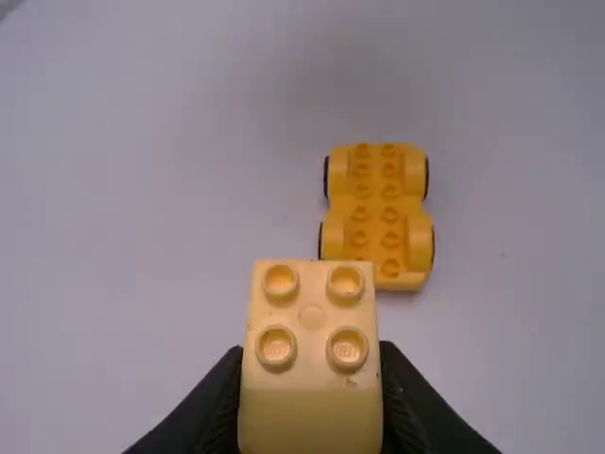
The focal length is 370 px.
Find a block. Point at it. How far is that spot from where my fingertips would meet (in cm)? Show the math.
Where the fingertips would meet: at (312, 364), depth ≈ 9.5 cm
Block: at (312, 383), depth ≈ 8.2 cm
Ahead = object depth - fingertip depth = 8.2 - 9.5 = -1.3 cm
Right of the fingertips ≈ 0.0 cm
Down from the fingertips ≈ 0.0 cm
Total distance = √(ahead² + right² + down²) = √((-1.3)² + 0.0² + 0.0²) = 1.3 cm
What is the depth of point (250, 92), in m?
0.303
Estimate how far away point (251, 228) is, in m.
0.231
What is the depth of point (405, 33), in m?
0.328
